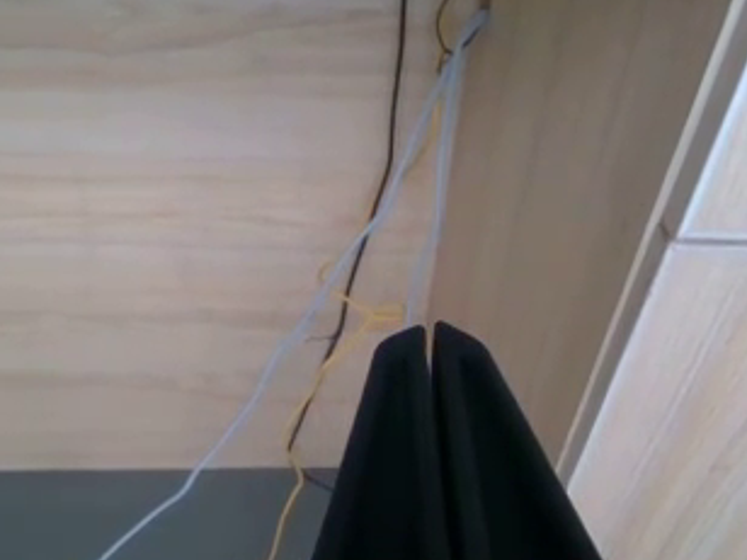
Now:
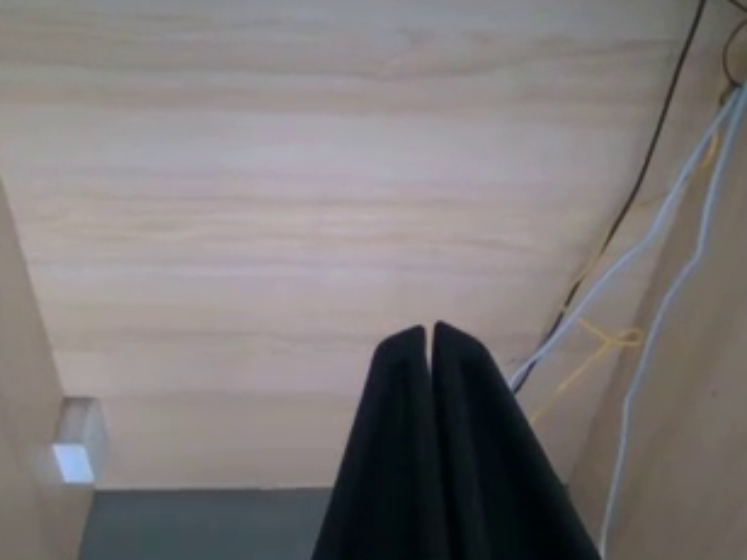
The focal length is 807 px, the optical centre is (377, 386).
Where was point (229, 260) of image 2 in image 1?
[0, 238]
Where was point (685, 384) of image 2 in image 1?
hidden
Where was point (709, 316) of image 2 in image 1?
[452, 290]
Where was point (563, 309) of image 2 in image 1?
[354, 288]
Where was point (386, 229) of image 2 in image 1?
[151, 206]
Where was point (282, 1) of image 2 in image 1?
out of view
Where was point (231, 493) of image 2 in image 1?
[61, 476]
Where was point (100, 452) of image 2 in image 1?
out of view
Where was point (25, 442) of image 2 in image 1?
out of view
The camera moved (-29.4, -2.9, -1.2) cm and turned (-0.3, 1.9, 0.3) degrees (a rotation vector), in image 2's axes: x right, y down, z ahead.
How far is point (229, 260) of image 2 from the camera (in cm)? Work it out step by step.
In image 1: (0, 238)
Lens distortion: small
With the camera's turn undone = (0, 238) rotated by (0.3, -1.9, -0.3) degrees = (-34, 233)
Shift in x = -34 - 229 = -263 px
Pixels from centre = -34 - 377 = -411 px
Depth = (focal length · move right - pixels from centre · move ahead) / shift = (807 · (-29.4) - (-411) · (-1.2)) / (-263) = (-23725.8 - 493.2) / (-263) = -24219 / (-263) = 92.1 cm
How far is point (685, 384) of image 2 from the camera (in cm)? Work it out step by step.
In image 1: hidden, so can't triangulate
Depth by eye ≈ 87.4 cm
